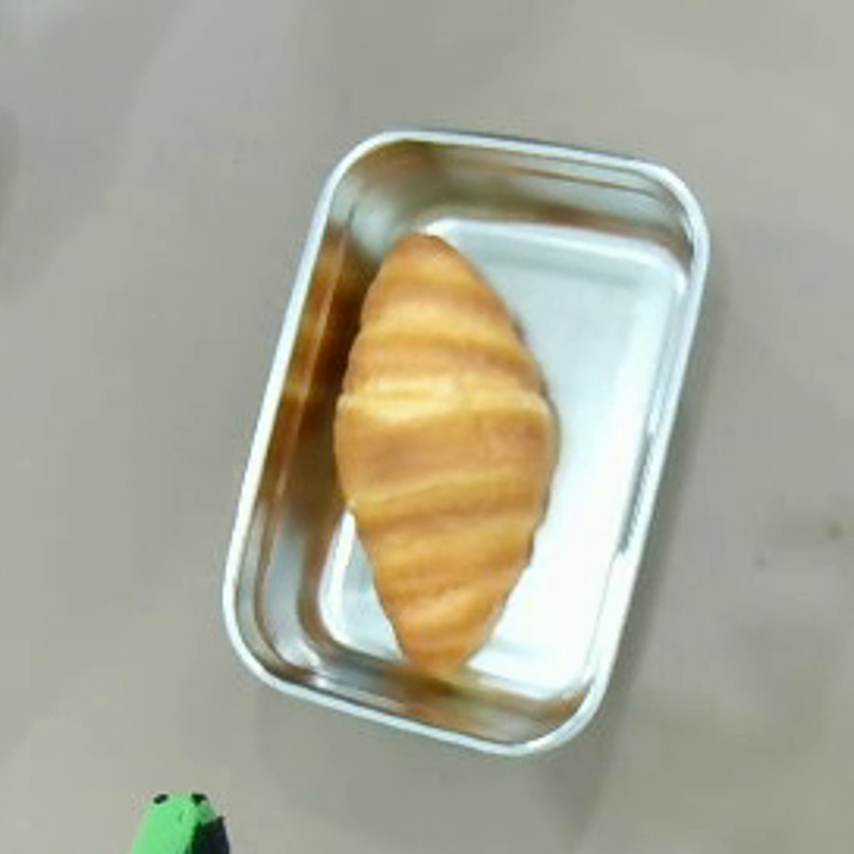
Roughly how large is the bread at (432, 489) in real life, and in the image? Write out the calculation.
True size: about 12.2 cm
Opposite edges: (395, 640), (485, 280)
Size in the image = sqrt((485 - 395)^2 + (640 - 280)^2) = 371 px
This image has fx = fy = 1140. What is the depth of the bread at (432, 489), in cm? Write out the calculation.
Depth = focal length * true size / size in the image = 1140 * 12.2 / 371 = 37.5 cm
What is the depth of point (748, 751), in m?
0.37
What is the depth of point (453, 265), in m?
0.37
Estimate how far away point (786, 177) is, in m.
0.38
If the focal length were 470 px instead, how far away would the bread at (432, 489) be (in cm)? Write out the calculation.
Depth = focal length * true size / size in the image = 470 * 12.2 / 371 = 15.5 cm
